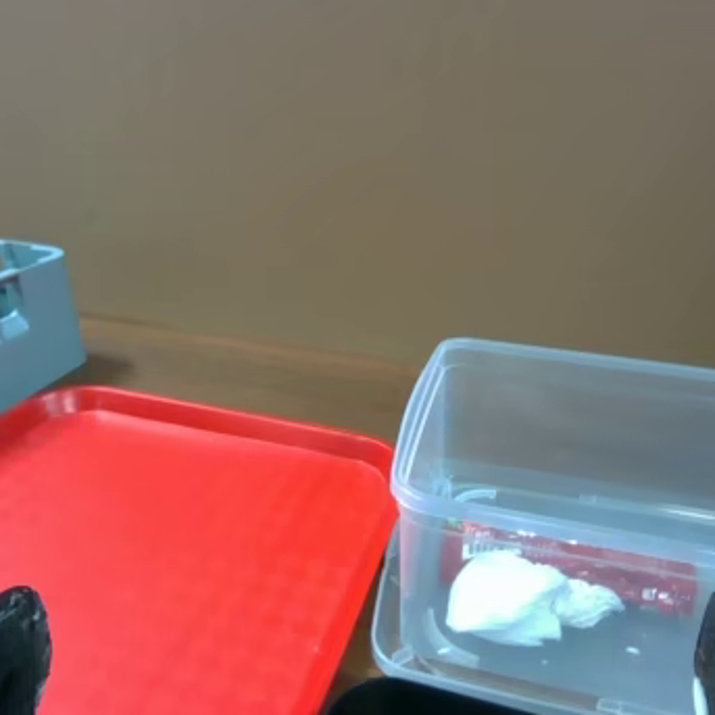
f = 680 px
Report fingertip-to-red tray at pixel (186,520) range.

My estimate: 33.5 centimeters.

